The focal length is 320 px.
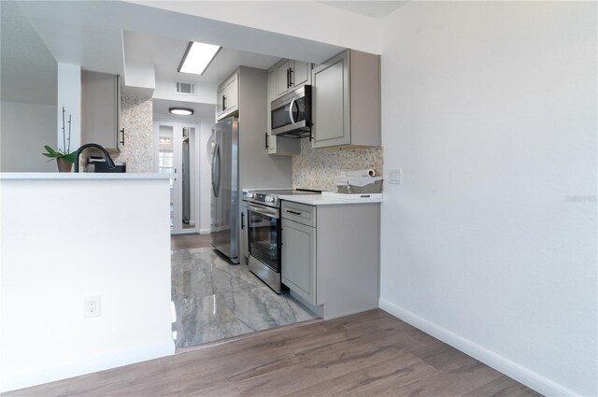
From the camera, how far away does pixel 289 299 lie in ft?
9.36

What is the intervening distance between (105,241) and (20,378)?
2.51 ft

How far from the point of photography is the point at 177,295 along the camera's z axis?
2.93 meters

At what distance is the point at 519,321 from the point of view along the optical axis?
1.69 metres

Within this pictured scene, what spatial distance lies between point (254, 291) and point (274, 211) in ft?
2.62

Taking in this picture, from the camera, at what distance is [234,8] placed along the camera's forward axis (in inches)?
82.3

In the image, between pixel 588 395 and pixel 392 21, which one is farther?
pixel 392 21

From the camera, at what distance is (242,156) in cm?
386

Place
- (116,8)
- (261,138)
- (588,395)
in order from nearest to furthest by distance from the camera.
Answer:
(588,395) → (116,8) → (261,138)

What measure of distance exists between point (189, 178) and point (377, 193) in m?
4.62

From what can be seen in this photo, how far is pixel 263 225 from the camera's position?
3281 millimetres

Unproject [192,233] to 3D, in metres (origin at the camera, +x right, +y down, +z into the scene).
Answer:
(-2.13, 0.71, 6.27)

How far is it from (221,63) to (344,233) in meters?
2.77

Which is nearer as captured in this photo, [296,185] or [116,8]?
[116,8]

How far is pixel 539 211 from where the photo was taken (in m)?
1.58

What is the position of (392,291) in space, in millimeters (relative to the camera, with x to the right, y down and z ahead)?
(755, 752, 2539)

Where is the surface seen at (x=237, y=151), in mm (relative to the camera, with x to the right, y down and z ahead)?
(-746, -569, 3846)

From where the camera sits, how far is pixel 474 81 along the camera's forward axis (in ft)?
6.19

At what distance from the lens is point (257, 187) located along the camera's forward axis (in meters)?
3.97

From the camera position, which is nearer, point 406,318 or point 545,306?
point 545,306

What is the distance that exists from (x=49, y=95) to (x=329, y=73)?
202 inches

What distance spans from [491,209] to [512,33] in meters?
0.96

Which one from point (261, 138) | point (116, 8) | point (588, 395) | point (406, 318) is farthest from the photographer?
point (261, 138)
